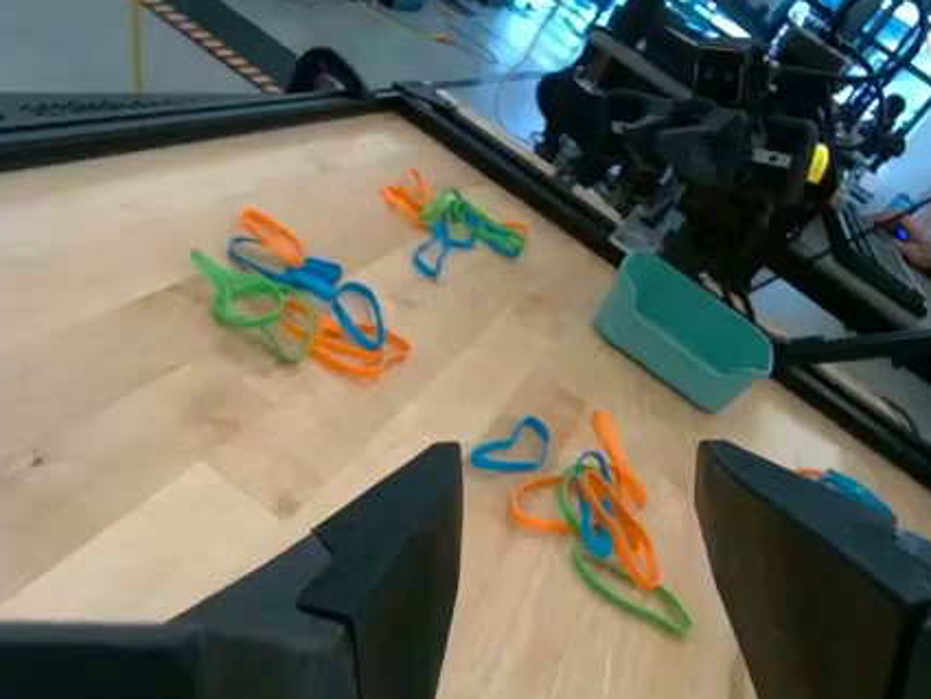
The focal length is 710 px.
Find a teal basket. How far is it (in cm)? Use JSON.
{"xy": [684, 360], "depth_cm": 59.6}
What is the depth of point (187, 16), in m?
3.14
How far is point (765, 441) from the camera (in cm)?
63.6
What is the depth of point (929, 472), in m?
0.75
